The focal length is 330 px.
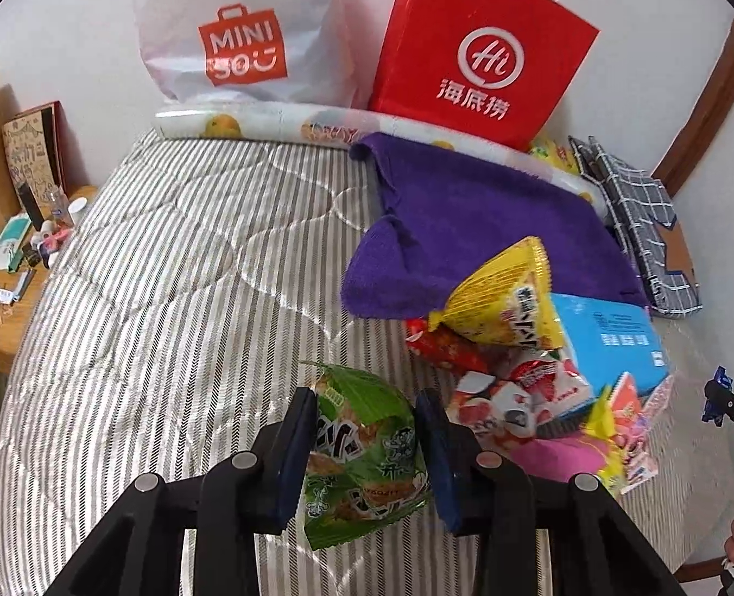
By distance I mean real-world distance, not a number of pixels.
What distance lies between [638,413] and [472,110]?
0.38m

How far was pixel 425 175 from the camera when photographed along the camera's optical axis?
13.75 inches

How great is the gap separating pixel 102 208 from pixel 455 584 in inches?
16.07

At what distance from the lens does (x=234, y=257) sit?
0.787 ft

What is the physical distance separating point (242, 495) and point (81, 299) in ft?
0.73

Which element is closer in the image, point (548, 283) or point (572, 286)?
point (548, 283)

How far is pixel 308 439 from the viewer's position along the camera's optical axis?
0.317ft

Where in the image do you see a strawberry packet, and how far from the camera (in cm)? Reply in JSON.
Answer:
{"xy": [539, 381], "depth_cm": 18.7}

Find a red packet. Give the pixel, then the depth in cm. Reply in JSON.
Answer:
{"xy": [442, 348], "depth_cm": 18.8}

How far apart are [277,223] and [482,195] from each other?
24.1cm

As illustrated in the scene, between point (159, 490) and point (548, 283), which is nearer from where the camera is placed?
point (159, 490)

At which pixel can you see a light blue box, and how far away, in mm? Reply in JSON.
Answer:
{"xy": [610, 343], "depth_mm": 197}

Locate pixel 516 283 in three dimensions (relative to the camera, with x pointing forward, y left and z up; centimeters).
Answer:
(17.6, -8.4, 0.9)

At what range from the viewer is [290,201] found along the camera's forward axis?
0.945ft

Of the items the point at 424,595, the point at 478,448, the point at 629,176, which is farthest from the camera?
the point at 629,176

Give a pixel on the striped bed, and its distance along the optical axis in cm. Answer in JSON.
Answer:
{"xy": [181, 283], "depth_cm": 21.4}

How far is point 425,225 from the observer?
0.30 meters

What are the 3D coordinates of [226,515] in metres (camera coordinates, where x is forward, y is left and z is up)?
(0.055, 0.030, -0.046)

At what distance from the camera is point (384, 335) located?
22.9 cm

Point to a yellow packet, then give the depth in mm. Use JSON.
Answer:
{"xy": [501, 299], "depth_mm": 172}

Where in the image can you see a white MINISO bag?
(241, 23)

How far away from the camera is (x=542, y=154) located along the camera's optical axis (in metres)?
0.43

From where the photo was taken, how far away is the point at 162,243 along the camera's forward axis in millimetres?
230
